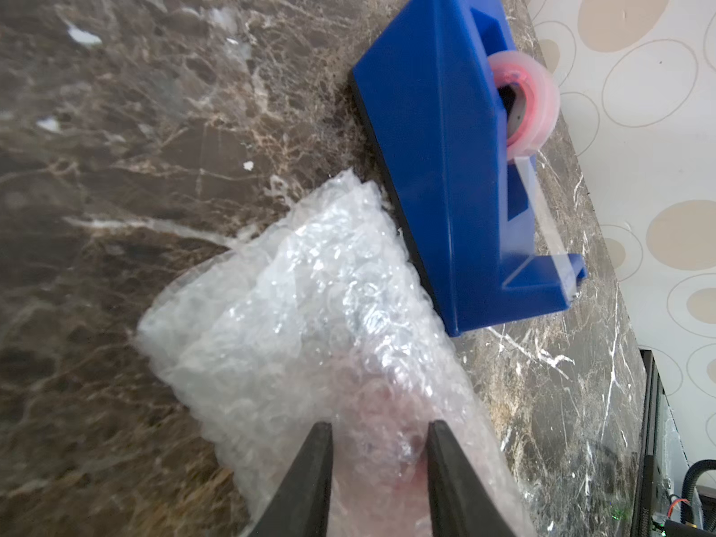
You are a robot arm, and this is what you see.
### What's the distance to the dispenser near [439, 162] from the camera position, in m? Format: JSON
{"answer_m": 0.142}

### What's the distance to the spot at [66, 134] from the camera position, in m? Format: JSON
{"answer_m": 0.093}

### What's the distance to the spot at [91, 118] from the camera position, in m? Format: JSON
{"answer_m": 0.097}

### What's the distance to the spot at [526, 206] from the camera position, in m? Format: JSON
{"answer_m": 0.156}

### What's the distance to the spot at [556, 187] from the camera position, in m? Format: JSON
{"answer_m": 0.355}

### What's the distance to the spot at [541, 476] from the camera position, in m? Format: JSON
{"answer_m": 0.212}

